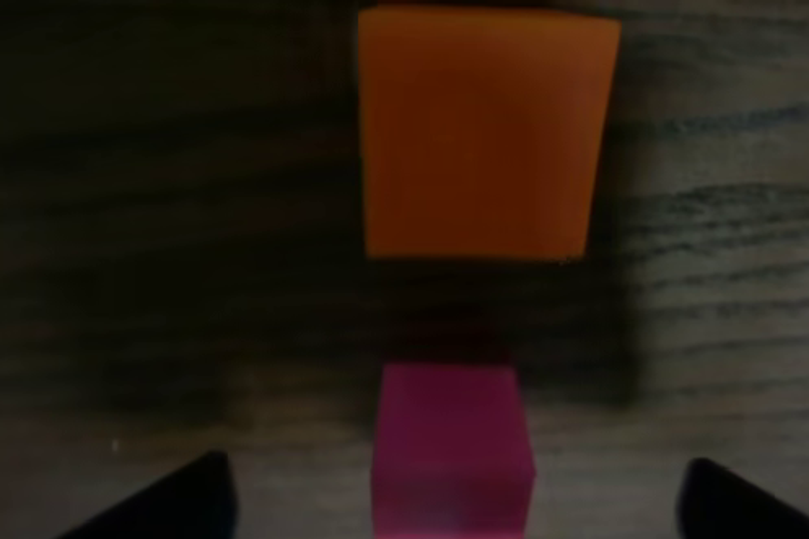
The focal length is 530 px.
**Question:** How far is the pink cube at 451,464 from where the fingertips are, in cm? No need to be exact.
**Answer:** approximately 2 centimeters

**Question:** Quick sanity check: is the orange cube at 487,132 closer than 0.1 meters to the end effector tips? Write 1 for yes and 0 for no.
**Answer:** 1

